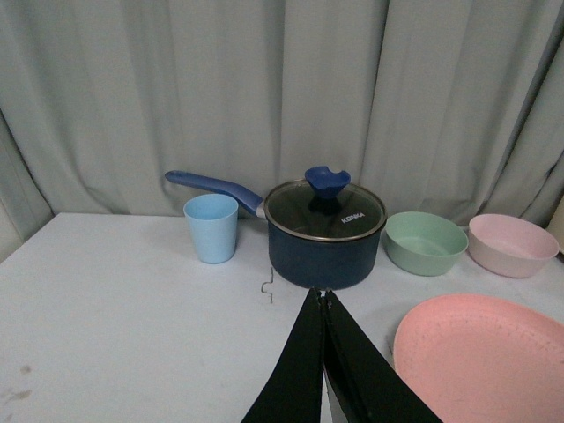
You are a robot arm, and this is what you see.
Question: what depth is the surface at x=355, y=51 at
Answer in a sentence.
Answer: The camera is 17.6 in from the surface at x=355, y=51.

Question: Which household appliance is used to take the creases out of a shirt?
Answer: An iron

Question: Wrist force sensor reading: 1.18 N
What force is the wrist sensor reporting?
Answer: The wrist sensor is reporting a force of 1.18 N.

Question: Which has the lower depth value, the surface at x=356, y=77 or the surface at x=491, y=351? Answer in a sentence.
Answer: The surface at x=491, y=351 is nearer the lens.

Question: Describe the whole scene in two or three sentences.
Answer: A white tabletop stands in front of a pale grey curtain, with a light blue cup, a dark blue lidded pot, a green bowl and a pink bowl lined up towards the back. A large pink plate lies at the lower right. The dark tip of the gripper reaches in from the bottom of the view.

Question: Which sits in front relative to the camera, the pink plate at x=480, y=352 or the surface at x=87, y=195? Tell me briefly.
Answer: The pink plate at x=480, y=352.

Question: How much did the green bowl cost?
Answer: I can't tell the price of the green bowl from the photo.

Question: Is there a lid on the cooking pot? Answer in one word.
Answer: Yes

